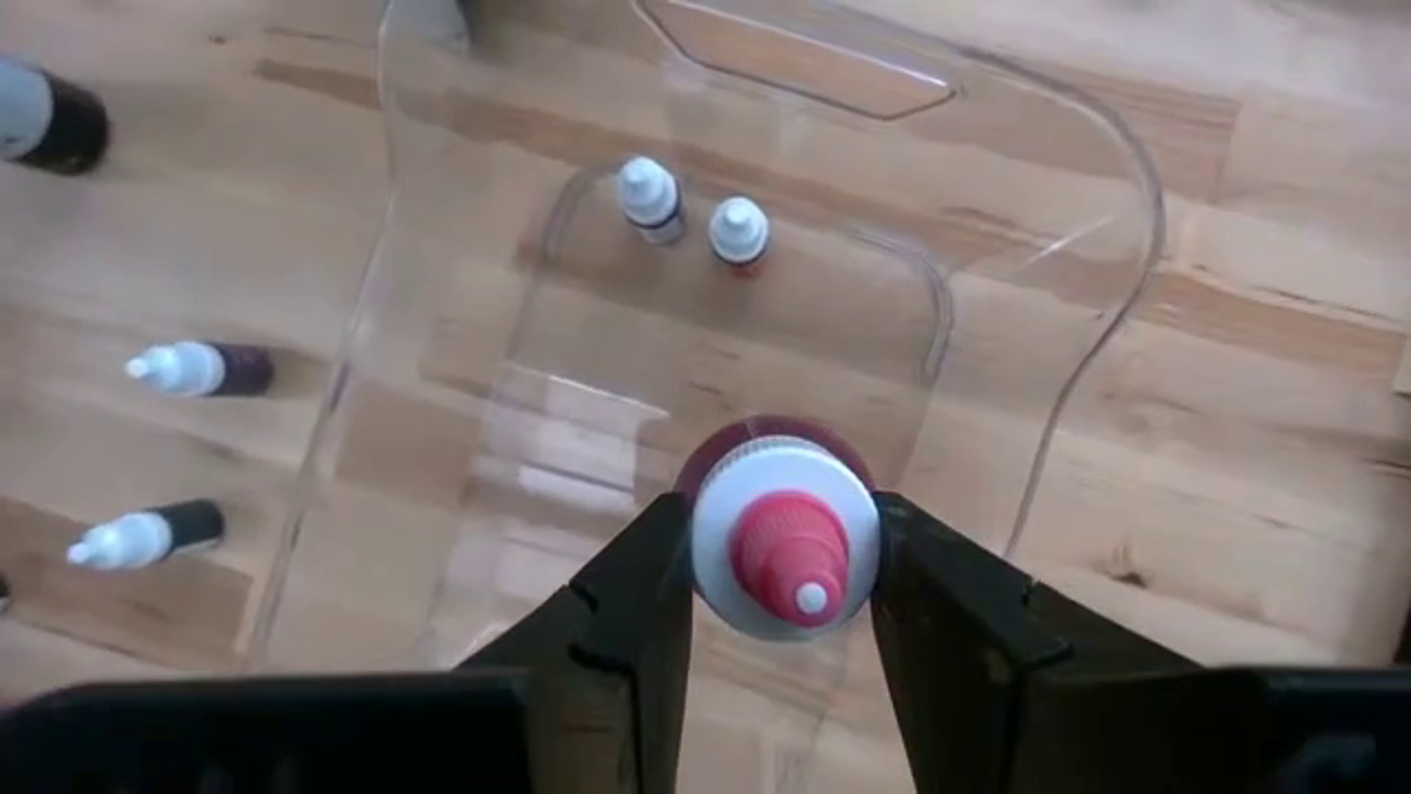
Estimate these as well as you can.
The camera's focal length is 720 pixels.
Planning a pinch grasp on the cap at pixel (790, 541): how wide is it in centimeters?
1.5 centimetres.

